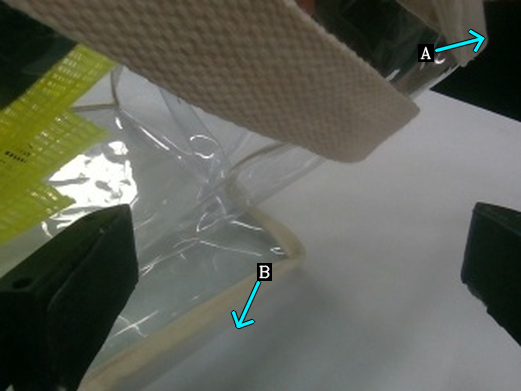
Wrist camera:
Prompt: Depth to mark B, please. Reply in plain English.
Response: Depth: 0.162 m.

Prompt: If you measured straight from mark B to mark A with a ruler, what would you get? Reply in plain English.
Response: The distance is about 0.150 m.

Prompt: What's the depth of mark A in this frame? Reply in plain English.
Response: That's 0.123 m.

